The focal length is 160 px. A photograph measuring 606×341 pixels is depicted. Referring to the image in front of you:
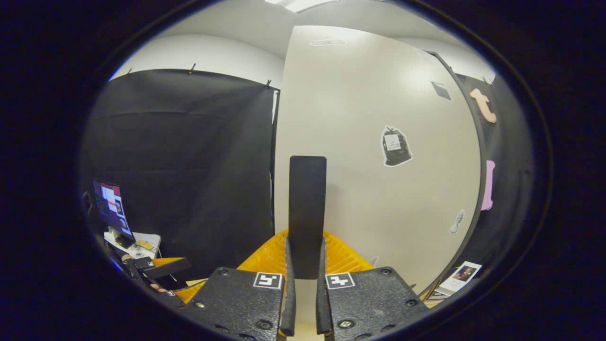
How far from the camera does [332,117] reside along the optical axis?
0.543 ft

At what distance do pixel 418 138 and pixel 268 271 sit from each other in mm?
201

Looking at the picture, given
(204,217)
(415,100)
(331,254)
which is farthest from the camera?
(204,217)

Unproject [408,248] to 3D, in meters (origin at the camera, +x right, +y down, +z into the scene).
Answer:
(0.128, 0.103, 0.133)

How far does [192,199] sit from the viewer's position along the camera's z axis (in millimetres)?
382

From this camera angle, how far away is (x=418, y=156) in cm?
13.7

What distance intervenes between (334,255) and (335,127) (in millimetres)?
147

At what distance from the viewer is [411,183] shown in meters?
0.14

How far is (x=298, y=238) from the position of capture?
12.0 cm

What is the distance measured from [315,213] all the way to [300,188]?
0.084ft

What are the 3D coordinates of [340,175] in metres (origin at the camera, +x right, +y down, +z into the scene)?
(0.041, 0.002, 0.166)

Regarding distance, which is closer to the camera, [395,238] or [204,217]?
[395,238]

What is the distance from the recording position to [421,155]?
134 millimetres

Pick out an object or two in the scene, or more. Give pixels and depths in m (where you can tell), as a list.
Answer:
- door (378, 189): 0.153 m
- monitor (110, 203)

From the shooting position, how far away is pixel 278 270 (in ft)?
0.24

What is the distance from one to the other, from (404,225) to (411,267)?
0.245 ft

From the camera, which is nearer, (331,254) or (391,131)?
(331,254)

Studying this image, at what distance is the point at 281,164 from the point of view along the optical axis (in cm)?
18.5
